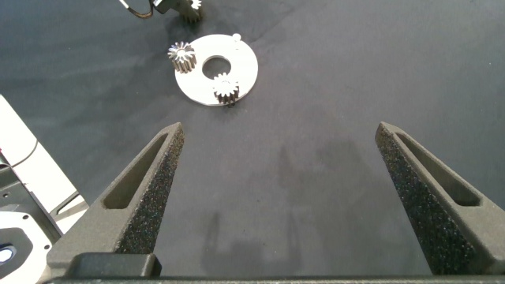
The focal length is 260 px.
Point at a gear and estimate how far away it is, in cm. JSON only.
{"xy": [181, 51], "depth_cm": 40.3}
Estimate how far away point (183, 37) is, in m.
0.46
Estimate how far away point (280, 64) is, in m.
0.44
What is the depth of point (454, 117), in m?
0.41
